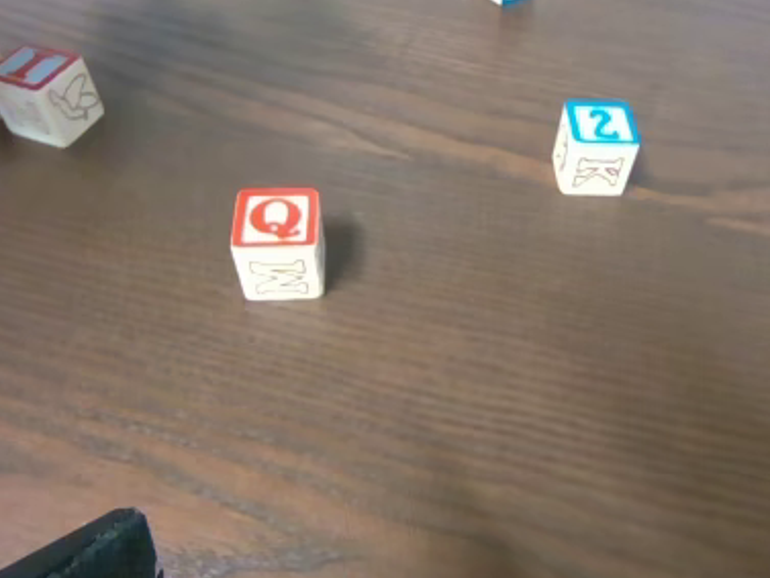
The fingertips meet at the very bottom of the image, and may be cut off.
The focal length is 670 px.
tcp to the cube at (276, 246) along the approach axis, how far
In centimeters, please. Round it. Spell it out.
fifteen centimetres
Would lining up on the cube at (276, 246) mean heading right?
no
